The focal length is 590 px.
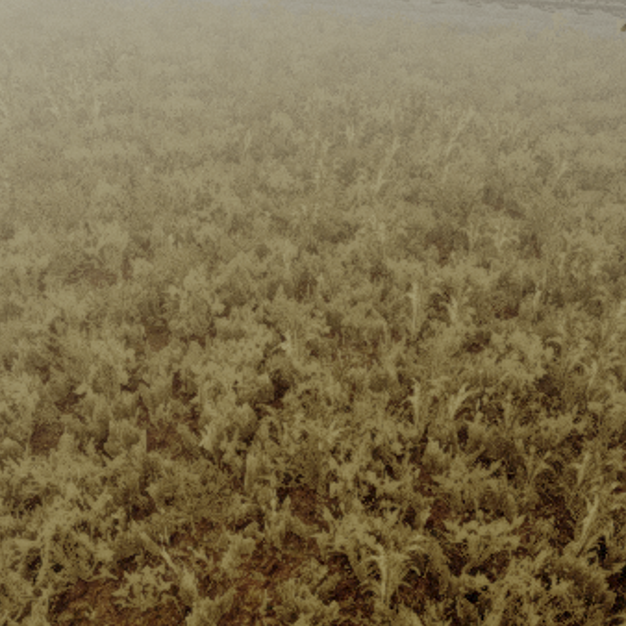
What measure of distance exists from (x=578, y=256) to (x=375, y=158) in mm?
3145

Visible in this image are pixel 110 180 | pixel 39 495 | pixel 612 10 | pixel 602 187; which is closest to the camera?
pixel 39 495

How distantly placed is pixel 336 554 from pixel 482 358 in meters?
2.30

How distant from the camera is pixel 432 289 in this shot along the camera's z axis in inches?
229

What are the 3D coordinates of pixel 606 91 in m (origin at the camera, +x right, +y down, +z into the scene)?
(6.36, -4.79, 12.11)

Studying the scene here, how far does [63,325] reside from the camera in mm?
5729

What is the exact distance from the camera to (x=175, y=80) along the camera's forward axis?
38.8 feet

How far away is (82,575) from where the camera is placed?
417cm

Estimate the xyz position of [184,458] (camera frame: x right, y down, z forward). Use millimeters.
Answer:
(-931, 1063, 4535)

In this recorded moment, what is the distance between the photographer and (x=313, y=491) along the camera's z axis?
15.5 ft

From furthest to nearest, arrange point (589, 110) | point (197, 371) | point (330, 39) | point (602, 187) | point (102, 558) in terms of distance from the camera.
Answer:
point (330, 39) → point (589, 110) → point (602, 187) → point (197, 371) → point (102, 558)

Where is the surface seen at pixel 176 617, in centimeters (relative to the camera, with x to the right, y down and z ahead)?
(-85, 195, 400)

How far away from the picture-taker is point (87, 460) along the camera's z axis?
446 centimetres

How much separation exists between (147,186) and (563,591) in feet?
19.5

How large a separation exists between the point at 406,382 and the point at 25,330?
143 inches

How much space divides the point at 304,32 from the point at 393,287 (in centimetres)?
1166

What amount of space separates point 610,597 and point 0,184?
8.36m

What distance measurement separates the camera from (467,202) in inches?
323

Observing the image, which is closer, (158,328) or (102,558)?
(102,558)

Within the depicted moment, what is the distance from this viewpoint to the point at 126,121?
943 centimetres

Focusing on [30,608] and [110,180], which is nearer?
[30,608]

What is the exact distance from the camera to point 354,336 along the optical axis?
6.06 m

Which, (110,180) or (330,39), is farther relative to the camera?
(330,39)
